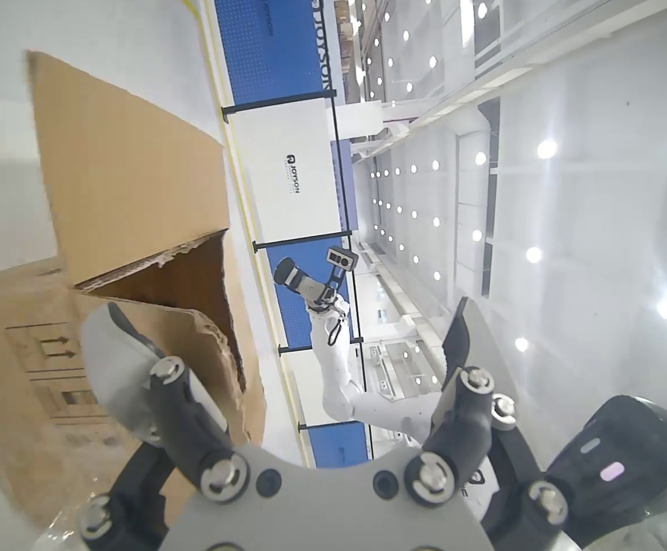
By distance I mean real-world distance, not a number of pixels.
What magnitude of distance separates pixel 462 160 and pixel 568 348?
4090mm

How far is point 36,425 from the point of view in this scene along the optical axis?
167 mm

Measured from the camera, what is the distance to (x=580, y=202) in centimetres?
390.7

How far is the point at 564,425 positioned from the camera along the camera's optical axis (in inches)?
159.70

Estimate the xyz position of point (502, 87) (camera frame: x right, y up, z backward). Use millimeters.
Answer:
(2962, 3297, -4785)

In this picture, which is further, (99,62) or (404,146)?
(404,146)

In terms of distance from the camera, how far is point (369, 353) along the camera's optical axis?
6.536 metres

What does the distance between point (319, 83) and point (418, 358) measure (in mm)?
5858

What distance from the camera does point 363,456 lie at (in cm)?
372.6

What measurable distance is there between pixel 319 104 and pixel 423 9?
5339 mm

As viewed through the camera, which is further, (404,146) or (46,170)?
(404,146)

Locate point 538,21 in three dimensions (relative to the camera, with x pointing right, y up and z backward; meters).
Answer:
(2.858, 3.544, -3.627)

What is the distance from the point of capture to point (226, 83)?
2.695 meters

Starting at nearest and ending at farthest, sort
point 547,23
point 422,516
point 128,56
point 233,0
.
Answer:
point 422,516, point 128,56, point 233,0, point 547,23

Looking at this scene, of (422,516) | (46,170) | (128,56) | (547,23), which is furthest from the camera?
(547,23)

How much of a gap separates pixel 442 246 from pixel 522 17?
4280mm

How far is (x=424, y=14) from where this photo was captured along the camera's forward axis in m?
5.741

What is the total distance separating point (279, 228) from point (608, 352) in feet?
15.785

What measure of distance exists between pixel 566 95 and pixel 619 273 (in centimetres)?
266.6

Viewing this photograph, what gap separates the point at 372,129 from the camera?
5.890m

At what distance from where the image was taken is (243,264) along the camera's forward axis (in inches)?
112.29

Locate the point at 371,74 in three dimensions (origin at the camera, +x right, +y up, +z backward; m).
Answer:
(0.926, 4.858, -6.691)
